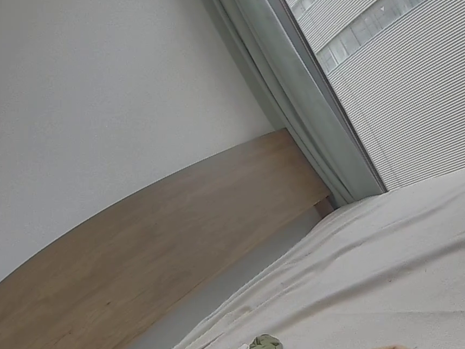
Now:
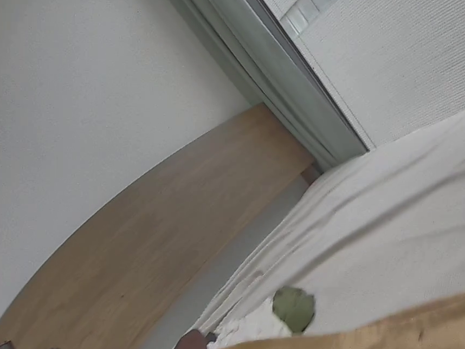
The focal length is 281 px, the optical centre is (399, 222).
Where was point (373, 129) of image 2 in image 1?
[395, 169]
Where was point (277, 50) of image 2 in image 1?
[306, 78]
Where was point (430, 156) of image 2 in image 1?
[446, 210]
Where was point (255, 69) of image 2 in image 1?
[282, 94]
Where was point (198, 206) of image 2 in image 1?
[201, 225]
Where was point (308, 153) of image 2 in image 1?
[325, 186]
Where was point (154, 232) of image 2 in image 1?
[153, 244]
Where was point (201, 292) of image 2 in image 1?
[190, 313]
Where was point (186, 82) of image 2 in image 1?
[212, 98]
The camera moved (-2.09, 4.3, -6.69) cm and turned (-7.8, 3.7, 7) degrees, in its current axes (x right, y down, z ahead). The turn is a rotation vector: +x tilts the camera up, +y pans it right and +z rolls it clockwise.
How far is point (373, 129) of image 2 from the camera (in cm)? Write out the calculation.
Same point in image 1: (395, 169)
Lens distortion: small
With the camera's turn undone = (395, 169) rotated by (7.8, -3.7, -7) degrees = (367, 130)
Disparity in x = 367 − 373 = -6 px, too small to triangulate
Estimated depth ≈ 124.0 cm
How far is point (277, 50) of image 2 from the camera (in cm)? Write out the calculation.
Same point in image 1: (306, 78)
Lens distortion: too large to triangulate
Estimated depth ≈ 101.3 cm
